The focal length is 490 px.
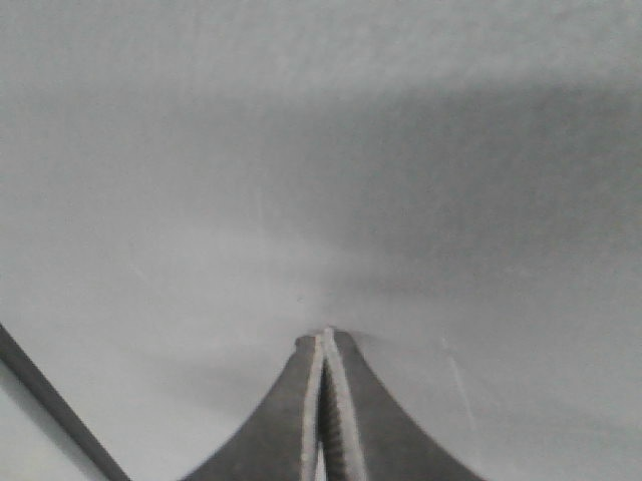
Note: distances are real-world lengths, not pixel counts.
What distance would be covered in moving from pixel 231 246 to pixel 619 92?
0.082m

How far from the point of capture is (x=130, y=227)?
0.123 meters

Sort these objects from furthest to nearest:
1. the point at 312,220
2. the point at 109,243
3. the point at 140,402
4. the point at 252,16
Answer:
the point at 140,402
the point at 109,243
the point at 312,220
the point at 252,16

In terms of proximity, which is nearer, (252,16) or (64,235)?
(252,16)

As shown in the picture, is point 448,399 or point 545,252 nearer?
point 545,252

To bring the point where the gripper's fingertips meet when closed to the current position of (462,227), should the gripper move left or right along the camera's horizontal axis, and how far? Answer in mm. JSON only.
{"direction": "right", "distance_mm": 25}

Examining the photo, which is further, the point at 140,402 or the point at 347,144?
the point at 140,402

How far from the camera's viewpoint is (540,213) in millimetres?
87

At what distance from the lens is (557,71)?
73mm

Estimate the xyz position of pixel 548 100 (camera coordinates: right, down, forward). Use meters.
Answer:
(0.034, -0.020, 0.076)

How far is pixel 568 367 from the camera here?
0.339 ft

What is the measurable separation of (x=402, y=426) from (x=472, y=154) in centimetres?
4.6

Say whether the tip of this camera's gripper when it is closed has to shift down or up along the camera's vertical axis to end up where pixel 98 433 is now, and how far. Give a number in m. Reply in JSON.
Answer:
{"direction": "down", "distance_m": 0.051}

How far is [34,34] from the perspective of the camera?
9.8 cm

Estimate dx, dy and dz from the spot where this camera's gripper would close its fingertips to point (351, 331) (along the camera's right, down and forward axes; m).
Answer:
(0.006, -0.007, 0.001)

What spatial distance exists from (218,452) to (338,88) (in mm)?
60

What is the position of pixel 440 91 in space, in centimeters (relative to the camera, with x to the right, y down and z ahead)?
(1.9, -2.2, 8.0)

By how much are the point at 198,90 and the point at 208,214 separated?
2.9cm

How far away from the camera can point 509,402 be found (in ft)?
0.376

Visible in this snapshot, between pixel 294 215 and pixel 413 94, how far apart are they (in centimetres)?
3.7

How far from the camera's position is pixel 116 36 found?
9.3cm

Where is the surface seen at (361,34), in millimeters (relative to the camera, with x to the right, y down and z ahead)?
(6, -31, 79)

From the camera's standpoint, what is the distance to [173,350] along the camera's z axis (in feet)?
0.486

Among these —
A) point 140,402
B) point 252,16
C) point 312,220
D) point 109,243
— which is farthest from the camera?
point 140,402

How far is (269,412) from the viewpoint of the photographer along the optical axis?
0.259 feet

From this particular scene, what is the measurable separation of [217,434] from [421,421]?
76 millimetres

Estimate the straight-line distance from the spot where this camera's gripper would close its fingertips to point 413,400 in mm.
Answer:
26
